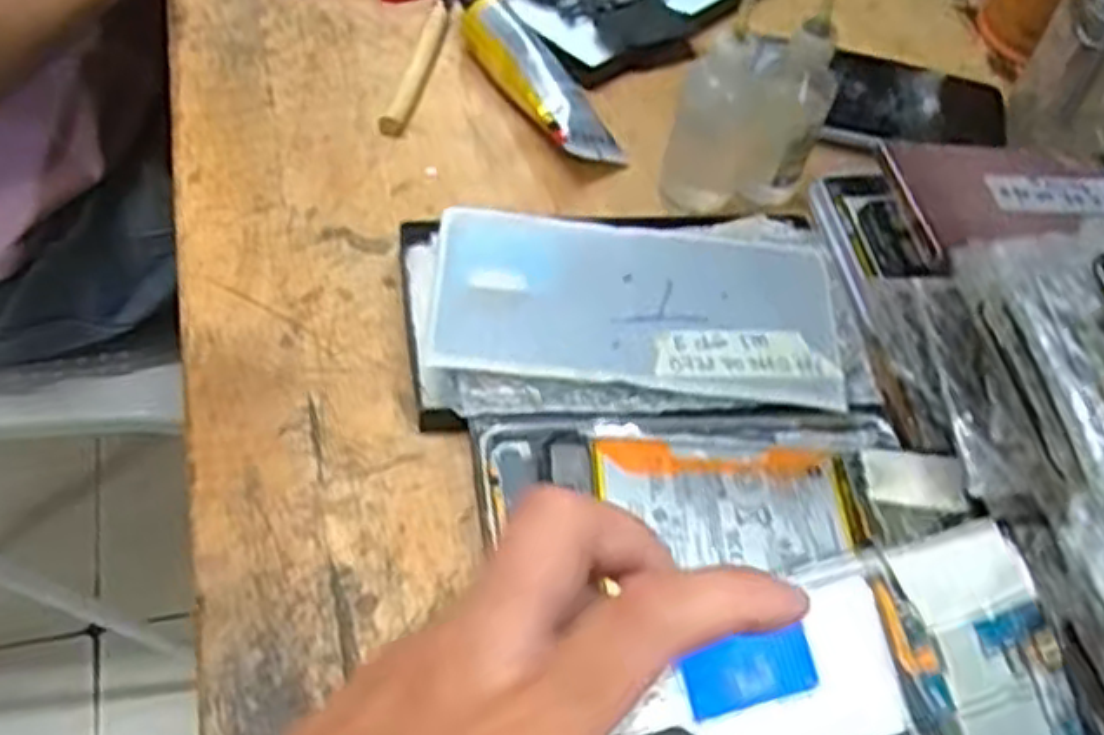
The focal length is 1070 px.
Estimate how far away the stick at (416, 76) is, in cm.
56.0
